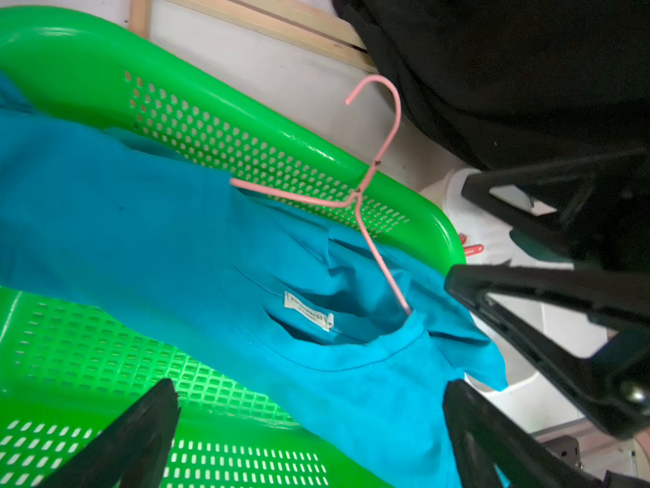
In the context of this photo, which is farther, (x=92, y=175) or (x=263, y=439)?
(x=263, y=439)

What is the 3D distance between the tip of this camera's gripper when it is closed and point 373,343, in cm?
11.0

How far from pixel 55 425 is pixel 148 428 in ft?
0.589

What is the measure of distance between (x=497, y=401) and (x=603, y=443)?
0.283m

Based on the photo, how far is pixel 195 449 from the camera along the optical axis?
212 mm

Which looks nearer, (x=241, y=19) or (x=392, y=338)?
(x=392, y=338)

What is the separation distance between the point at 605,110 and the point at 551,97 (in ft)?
0.121

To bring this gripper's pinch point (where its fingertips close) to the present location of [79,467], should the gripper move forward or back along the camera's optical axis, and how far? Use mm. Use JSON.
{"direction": "back", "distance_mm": 38}

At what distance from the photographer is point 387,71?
314mm

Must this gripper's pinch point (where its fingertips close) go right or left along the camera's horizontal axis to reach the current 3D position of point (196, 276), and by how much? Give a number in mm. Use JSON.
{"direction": "left", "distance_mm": 72}

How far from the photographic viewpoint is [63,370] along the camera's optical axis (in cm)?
19.4

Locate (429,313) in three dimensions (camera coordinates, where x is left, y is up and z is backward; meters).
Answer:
(-0.084, -0.053, -0.229)

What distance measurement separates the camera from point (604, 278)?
0.369 feet

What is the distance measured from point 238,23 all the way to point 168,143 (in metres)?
0.165

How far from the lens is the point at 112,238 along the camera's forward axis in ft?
0.472

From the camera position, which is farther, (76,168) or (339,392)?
(339,392)

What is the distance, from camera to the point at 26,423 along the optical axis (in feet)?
0.553

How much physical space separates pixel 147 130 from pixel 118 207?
3.17 inches

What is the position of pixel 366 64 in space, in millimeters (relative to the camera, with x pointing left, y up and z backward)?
(-50, 210, -342)

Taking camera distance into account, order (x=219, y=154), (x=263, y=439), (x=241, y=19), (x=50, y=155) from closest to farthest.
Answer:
(x=50, y=155), (x=219, y=154), (x=263, y=439), (x=241, y=19)

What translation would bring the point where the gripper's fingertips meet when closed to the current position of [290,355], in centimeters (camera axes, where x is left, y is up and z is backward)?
(1.6, -1.7, -7.8)

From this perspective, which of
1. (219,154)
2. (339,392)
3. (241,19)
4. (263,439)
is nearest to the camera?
(339,392)

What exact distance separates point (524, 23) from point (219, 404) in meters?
0.410

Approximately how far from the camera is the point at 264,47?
29.8cm

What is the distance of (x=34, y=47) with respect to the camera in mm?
136

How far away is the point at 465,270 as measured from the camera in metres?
0.148

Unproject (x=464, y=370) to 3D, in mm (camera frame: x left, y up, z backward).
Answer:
(-112, -95, -229)
